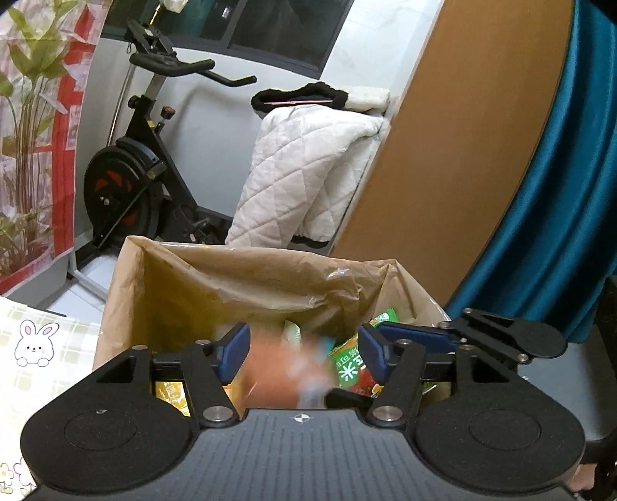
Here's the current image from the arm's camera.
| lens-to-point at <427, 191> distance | 22.4 inches. |
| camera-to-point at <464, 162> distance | 20.7 inches. |
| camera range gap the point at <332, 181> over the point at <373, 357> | 25.0 inches. |
